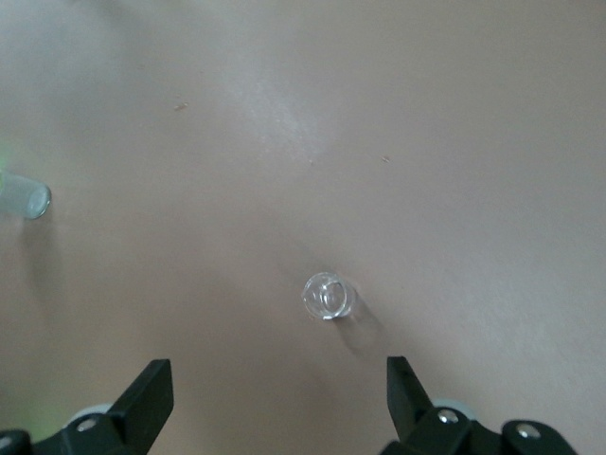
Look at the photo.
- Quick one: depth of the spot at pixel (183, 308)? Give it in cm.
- 53.7 cm
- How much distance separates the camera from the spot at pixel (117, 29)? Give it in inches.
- 29.5 in
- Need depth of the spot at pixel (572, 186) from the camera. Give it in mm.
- 390 mm
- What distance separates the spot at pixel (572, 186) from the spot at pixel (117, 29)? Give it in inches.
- 33.3 in
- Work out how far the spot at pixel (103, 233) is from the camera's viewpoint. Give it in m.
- 0.631 m
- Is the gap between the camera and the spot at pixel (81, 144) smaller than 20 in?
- no
